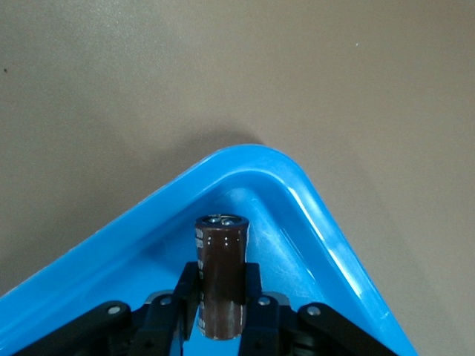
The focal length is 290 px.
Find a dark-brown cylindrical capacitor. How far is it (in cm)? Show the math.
Position in the image: (221, 233)
Opposite edges: (221, 214), (221, 339)
Apparent size = 339 - 214 = 125 px
Real size ~ 6.2 cm
Distance from the camera = focal length * real size / apparent size = 290 * 6.2 / 125 = 14.4 cm
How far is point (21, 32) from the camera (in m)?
0.145
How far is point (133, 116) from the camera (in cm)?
15.7
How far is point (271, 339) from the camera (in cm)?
8.8
